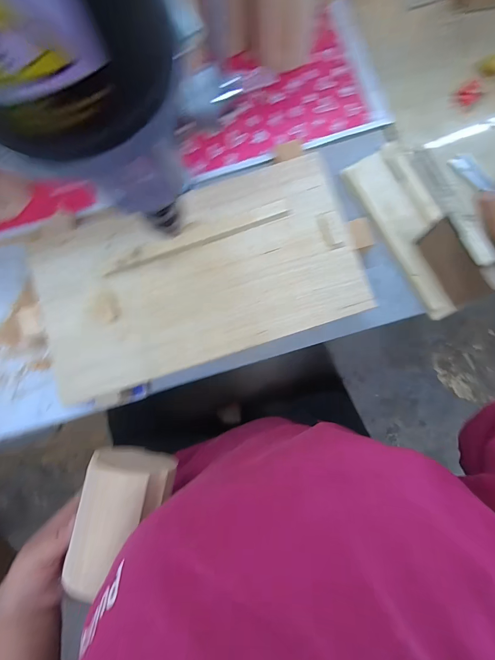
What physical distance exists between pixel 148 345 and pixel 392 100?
47.0cm

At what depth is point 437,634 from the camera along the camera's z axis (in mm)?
121

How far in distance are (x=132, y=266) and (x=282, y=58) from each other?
14.12 inches

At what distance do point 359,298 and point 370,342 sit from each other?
768 millimetres

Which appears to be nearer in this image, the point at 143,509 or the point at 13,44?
the point at 13,44

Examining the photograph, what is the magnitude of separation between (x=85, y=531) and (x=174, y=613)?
14.3 cm

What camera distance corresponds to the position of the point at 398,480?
0.20m

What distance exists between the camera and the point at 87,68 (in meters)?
0.10

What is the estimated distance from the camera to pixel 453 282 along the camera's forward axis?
0.37m

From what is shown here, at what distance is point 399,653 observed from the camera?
0.12 m

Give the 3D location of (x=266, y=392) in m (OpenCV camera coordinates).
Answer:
(0.033, 0.108, 0.536)

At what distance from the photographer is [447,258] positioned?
0.37 metres

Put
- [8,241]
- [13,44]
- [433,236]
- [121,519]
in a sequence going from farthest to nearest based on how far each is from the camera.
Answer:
[8,241]
[433,236]
[121,519]
[13,44]

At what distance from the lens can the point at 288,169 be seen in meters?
0.39

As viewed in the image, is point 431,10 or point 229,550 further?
point 431,10

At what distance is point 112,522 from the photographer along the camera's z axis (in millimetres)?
255

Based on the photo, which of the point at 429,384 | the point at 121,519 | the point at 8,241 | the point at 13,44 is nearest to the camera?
the point at 13,44

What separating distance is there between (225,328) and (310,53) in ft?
1.37

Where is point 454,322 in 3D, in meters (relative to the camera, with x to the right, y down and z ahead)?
(0.707, -0.024, 1.045)

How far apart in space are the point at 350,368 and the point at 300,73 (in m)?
0.87

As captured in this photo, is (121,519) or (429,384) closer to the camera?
(121,519)

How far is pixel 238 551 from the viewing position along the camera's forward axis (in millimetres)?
178

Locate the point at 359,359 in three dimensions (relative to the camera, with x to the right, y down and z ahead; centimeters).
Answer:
(39.8, 10.8, 108.8)
